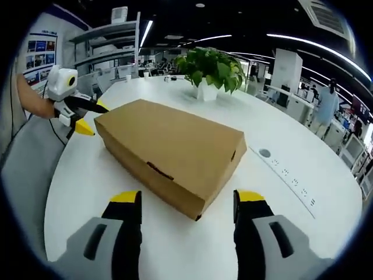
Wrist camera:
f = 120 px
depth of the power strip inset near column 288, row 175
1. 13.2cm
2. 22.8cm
2. 22.8cm
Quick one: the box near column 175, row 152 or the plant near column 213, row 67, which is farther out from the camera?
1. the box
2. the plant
2. the plant
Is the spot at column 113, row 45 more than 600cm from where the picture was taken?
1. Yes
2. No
2. No
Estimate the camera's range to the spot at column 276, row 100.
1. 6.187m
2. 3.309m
2. 3.309m
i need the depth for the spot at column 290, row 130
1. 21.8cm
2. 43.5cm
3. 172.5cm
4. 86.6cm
2. 43.5cm
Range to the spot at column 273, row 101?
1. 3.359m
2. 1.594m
1. 3.359m
